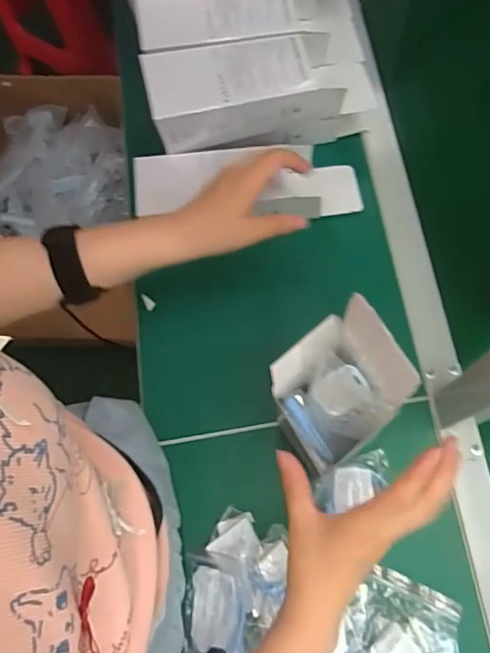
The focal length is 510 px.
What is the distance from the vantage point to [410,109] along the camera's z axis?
804 millimetres

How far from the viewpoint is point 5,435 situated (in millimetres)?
231

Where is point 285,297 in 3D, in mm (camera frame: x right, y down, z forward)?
(56, -34, 574)

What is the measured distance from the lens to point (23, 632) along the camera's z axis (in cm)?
21.0

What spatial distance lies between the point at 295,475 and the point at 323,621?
3.63 inches

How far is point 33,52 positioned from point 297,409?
149.9 centimetres

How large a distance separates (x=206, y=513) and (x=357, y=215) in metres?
0.370

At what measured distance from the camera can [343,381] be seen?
372 millimetres

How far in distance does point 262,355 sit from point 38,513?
0.382m

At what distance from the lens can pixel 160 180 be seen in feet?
1.923

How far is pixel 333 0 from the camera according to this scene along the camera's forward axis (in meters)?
0.626

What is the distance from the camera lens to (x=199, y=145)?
558 millimetres

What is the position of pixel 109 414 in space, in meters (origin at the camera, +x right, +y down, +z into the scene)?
(-0.120, 0.084, 0.510)

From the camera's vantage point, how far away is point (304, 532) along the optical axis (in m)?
0.335

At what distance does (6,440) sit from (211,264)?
37.7 centimetres

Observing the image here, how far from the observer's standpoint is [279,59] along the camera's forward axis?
50.0cm

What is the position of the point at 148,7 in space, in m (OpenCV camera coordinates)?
(-0.090, -0.330, 0.540)

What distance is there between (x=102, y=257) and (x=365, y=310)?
0.220 meters
